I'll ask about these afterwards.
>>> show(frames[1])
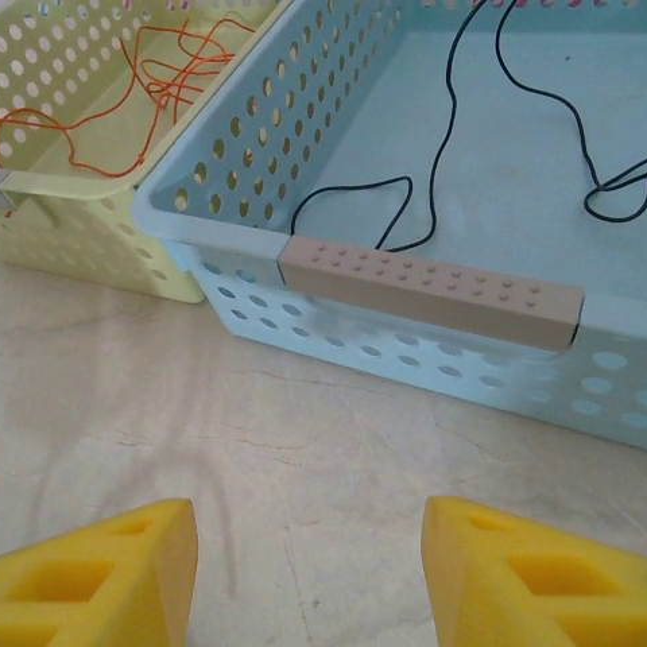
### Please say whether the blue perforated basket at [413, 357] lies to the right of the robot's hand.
Yes.

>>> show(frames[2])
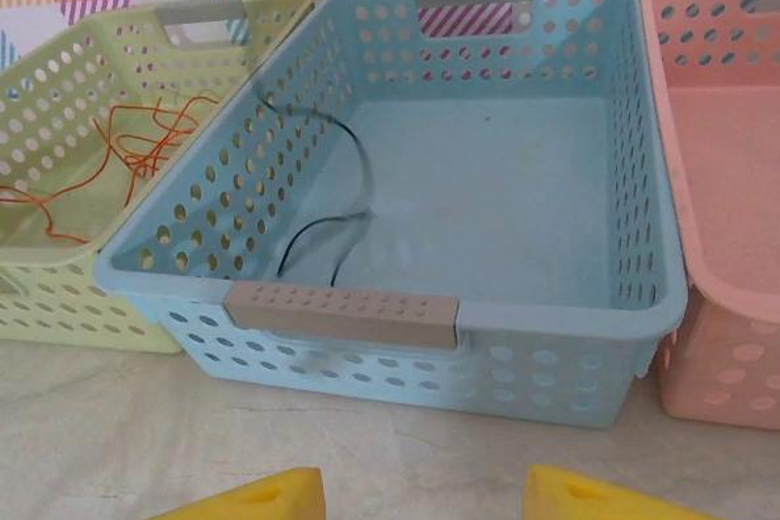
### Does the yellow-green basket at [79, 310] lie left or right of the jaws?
Left.

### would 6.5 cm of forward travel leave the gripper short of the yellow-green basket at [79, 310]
Yes.

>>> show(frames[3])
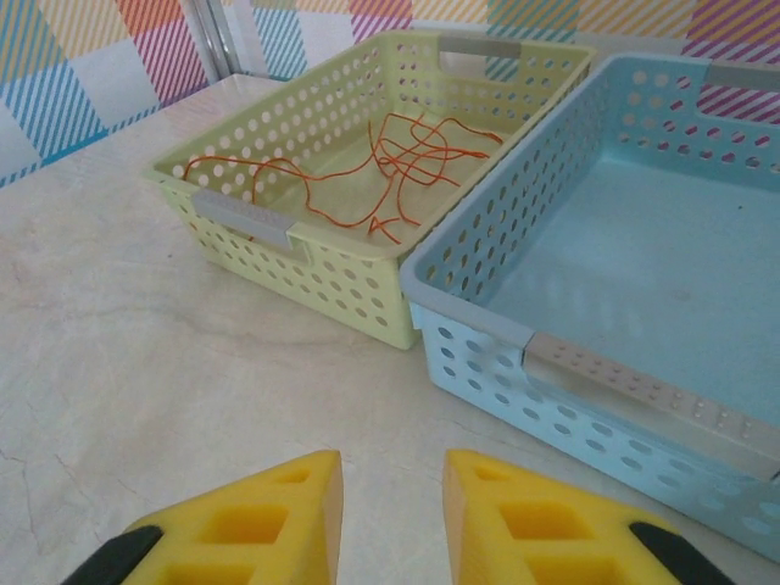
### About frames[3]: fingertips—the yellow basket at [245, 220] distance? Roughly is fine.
20 cm.

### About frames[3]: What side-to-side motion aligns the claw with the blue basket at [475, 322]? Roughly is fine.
3 cm right.

